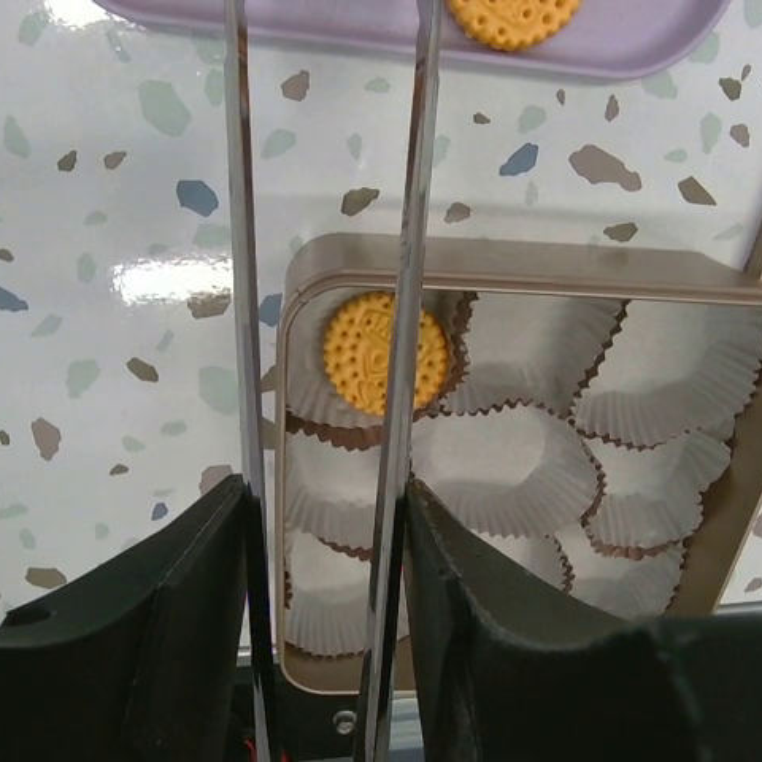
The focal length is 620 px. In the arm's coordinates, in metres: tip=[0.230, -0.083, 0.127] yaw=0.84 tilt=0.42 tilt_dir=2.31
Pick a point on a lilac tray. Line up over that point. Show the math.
Lilac tray: pixel (615, 38)
Where the gripper would land: (323, 344)
Offset right in the picture: about 0.101 m
Offset up in the picture: about 0.107 m
Picture right, in the arm's axes = (cos(yaw), sin(yaw)) = (cos(0.84), sin(0.84)) = (0.667, 0.745)
Picture up, in the arm's axes = (-sin(yaw), cos(yaw)) = (-0.745, 0.667)
Move = offset right * picture right + offset up * picture up = 0.101 * (0.667, 0.745) + 0.107 * (-0.745, 0.667) = (-0.012, 0.147) m
Goal = tip + move = (0.230, -0.083) + (-0.012, 0.147) = (0.218, 0.064) m
Distance to move = sqrt((-0.012)^2 + 0.147^2) = 0.147 m
Already lined up (within 0.02 m)? 0.147 >= 0.02, so no
